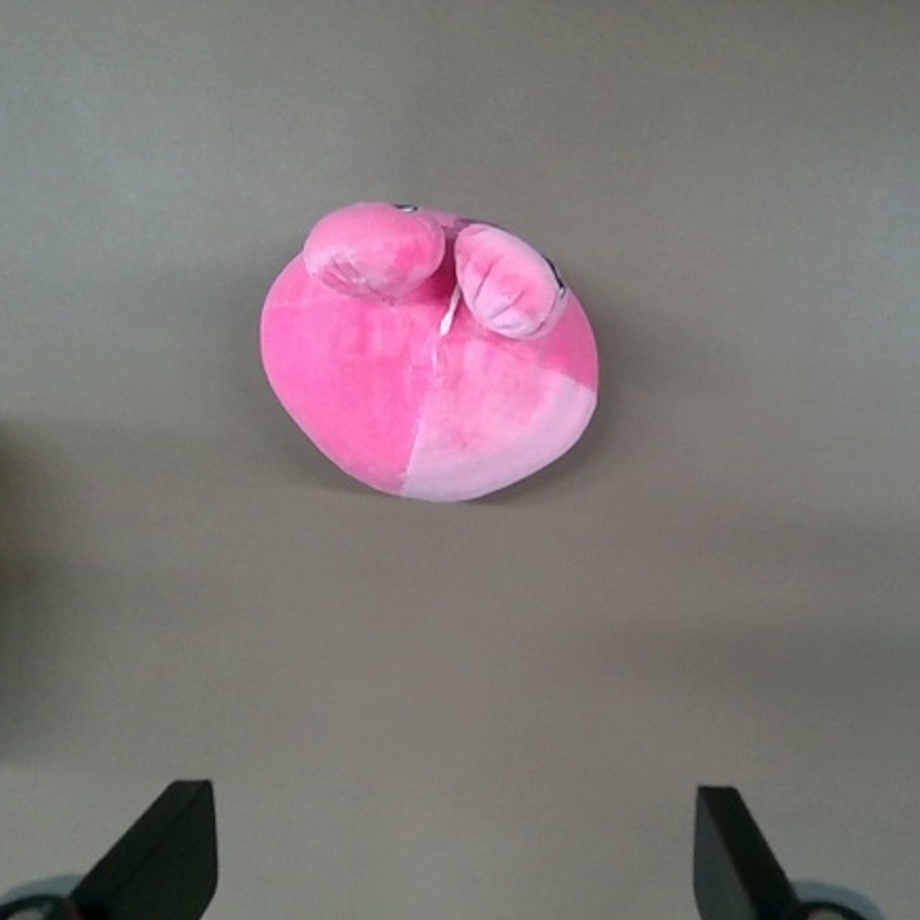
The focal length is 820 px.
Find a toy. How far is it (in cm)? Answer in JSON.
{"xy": [431, 349], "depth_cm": 37.8}
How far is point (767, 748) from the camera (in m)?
0.581
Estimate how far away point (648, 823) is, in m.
0.595
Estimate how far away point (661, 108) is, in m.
0.487
